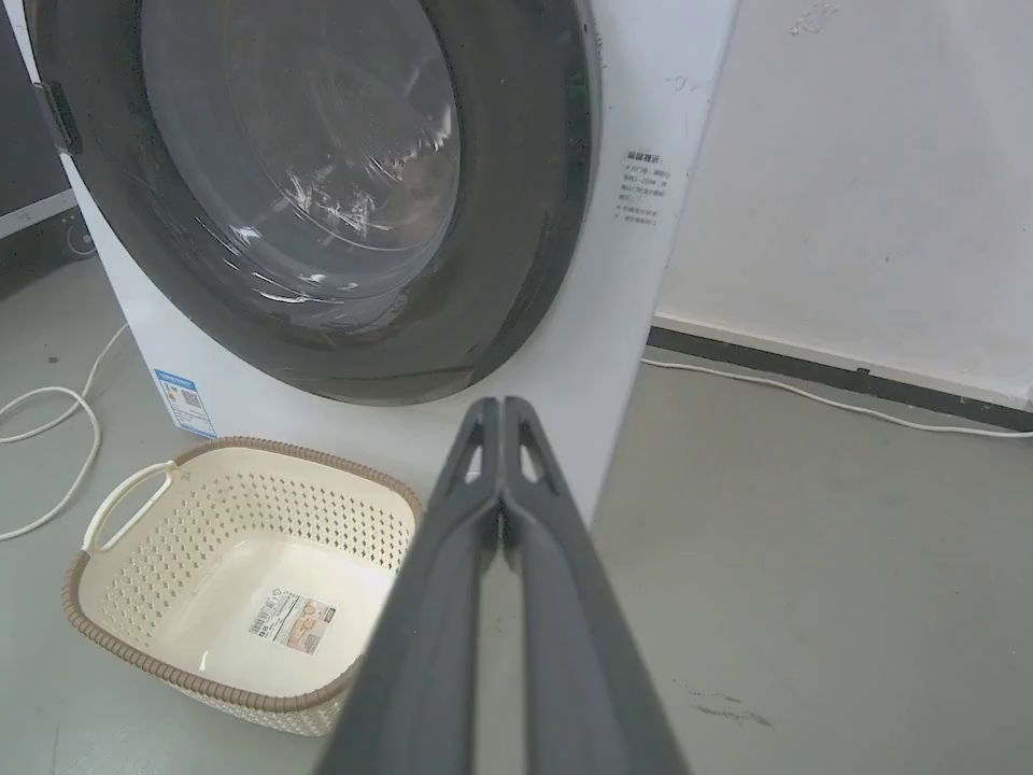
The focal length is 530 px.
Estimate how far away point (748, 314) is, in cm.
93.1
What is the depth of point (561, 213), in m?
0.322
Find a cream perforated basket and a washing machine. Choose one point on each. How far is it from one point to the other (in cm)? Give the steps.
Cream perforated basket: pixel (229, 593), depth ≈ 60.7 cm
Washing machine: pixel (378, 173), depth ≈ 45.0 cm
Offset in the image plane ≈ 47.2 cm
Depth offset = 60.7 - 45.0 = 15.7 cm
Distance = √(offset in the image plane² + depth offset²) = √(47.2² + 15.7²) = 49.7 cm
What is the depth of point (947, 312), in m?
0.815
